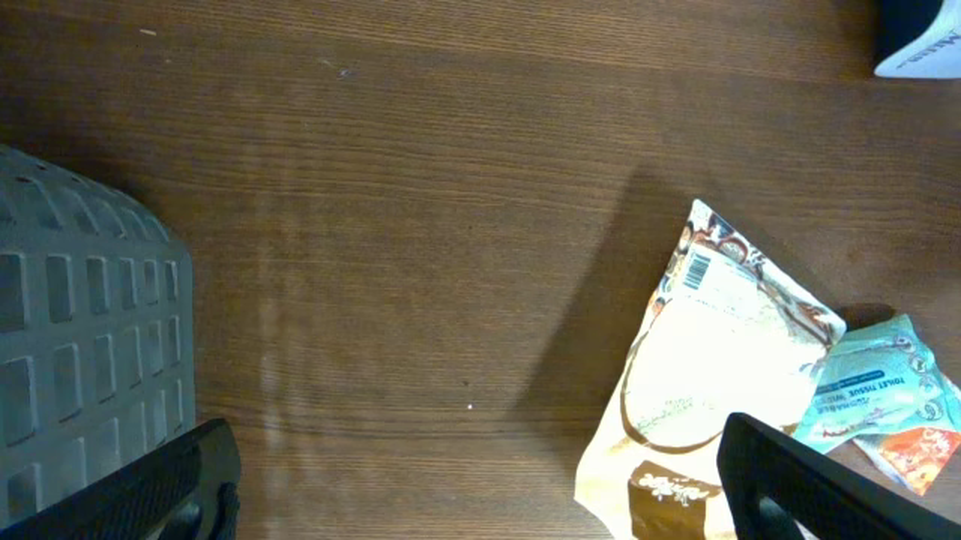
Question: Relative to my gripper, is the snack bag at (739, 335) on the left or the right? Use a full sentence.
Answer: Relative to my fingers, the snack bag at (739, 335) is on my right.

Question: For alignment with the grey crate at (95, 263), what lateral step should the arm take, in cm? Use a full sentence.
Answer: The sideways correction needed to align the end effector with the grey crate is 17 cm left.

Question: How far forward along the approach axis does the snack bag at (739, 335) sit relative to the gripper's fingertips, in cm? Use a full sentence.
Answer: The approach-axis offset between the TCP and the snack bag at (739, 335) is 19 cm.

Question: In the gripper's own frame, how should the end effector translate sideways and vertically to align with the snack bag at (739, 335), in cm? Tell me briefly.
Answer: Shift 17 cm right and 10 cm down.

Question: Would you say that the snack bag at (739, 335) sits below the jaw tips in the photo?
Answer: No.

